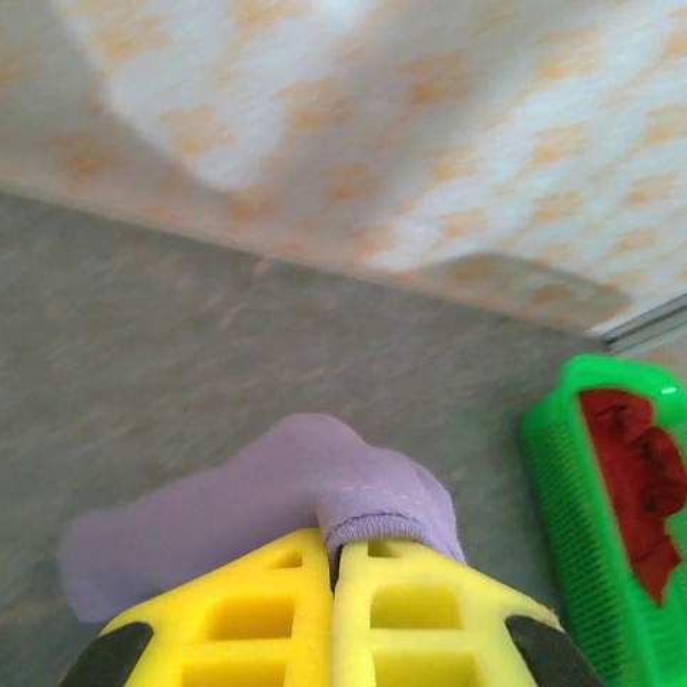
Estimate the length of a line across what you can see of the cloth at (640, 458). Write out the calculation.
True span ~ 22.2 cm
Opposite edges: (619, 391), (674, 567)
Apparent span = sqrt((674 - 619)**2 + (567 - 391)**2) = 184 px
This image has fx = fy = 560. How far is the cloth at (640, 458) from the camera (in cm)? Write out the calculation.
Distance from the camera = focal length * true span / apparent span = 560 * 22.2 / 184 = 67.6 cm
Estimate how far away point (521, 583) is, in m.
0.557
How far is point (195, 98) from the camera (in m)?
0.410
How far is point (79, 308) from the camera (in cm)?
43.3
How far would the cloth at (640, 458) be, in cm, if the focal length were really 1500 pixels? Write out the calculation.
Distance from the camera = focal length * true span / apparent span = 1500 * 22.2 / 184 = 181.0 cm
